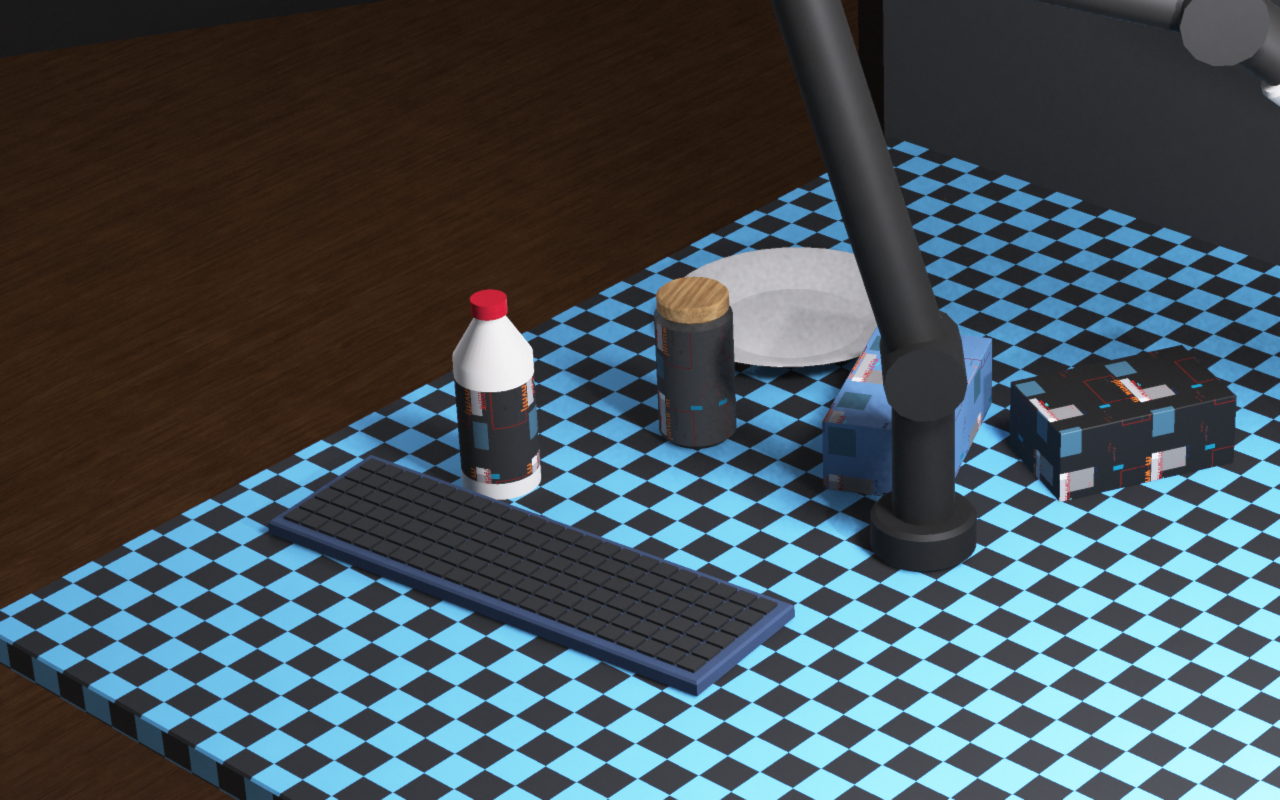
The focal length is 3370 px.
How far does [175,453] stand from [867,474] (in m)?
2.103

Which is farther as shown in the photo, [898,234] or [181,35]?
[181,35]

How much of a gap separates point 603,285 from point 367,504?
7.674 ft

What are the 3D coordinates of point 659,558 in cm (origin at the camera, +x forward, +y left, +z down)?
(268.8, -1.6, 12.6)

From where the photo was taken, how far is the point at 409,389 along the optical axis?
4837mm

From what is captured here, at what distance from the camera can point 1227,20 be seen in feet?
7.982

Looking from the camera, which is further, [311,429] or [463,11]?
[463,11]

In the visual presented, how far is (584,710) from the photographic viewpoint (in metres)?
2.531

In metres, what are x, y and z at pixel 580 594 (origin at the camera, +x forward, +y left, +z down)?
(2.642, 0.047, 0.152)

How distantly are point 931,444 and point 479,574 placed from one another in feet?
1.221

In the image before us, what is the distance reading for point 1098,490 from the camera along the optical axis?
9.087 ft

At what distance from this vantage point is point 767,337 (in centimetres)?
302.4

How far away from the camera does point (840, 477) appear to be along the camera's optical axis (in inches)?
109.70

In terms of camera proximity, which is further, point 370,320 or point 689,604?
point 370,320

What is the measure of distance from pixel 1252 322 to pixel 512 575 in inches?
30.11

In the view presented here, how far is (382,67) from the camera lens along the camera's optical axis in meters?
5.847

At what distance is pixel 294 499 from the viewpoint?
2820 mm
